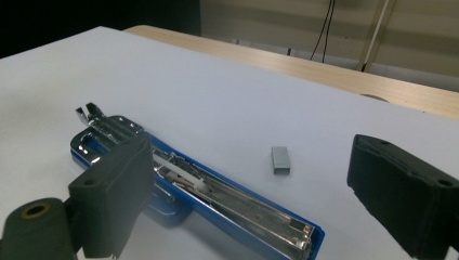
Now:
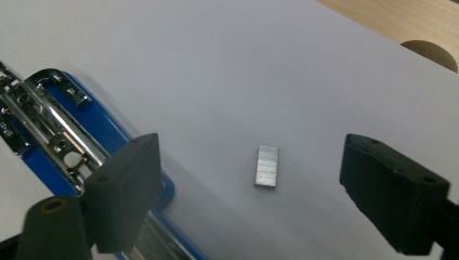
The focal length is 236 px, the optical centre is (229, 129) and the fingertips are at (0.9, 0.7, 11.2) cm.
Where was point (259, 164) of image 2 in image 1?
[274, 156]
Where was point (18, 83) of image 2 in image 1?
[100, 119]
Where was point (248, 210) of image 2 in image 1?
[272, 188]
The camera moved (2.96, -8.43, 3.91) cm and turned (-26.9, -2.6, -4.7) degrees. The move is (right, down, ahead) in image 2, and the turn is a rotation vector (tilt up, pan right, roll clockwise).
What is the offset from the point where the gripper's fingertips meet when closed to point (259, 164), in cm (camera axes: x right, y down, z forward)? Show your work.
Match in image 1: (274, 156)
Lens distortion: small
Corrected for the turn = (274, 156) rotated by (26.9, 2.6, 4.7) degrees = (291, 46)
Shift in y = 46 - 164 = -118 px
Pixels from centre = 46 - 129 = -83 px
Depth = (focal length × move down - pixels from centre × move ahead) / shift = (236 × (-8.43) - (-83) × 3.91) / (-118) = (-1989.48 - (-324.53)) / (-118) = -1664.95 / (-118) = 14.1 cm
Right of the camera = (x - centre x) × depth / focal length = (259 - 229) × 14.1 / 236 = 1.8 cm
Down from the camera = (y - centre y) × depth / focal length = (164 - 129) × 14.1 / 236 = 2.1 cm
Offset = (right, down, depth) - fingertips = (1.8, 2.1, 14.1) - (0.9, 0.7, 11.2) = (0.9, 1.4, 2.9) cm
Between the fingers? no
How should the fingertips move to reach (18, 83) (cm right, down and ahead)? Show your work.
Match in image 1: (100, 119)
Lens distortion: small
Corrected for the turn = (100, 119) rotated by (26.9, 2.6, 4.7) degrees = (101, -14)
Shift in y = -14 - 83 = -97 px
Pixels from centre = -14 - 129 = -143 px
Depth = (focal length × move down - pixels from centre × move ahead) / shift = (236 × (-8.43) - (-143) × 3.91) / (-97) = (-1989.48 - (-559.13)) / (-97) = -1430.35 / (-97) = 14.7 cm
Right of the camera = (x - centre x) × depth / focal length = (18 - 229) × 14.7 / 236 = -13.1 cm
Down from the camera = (y - centre y) × depth / focal length = (83 - 129) × 14.7 / 236 = -2.9 cm
Offset = (right, down, depth) - fingertips = (-13.1, -2.9, 14.7) - (0.9, 0.7, 11.2) = (-14.0, -3.6, 3.5) cm
Between the fingers? no
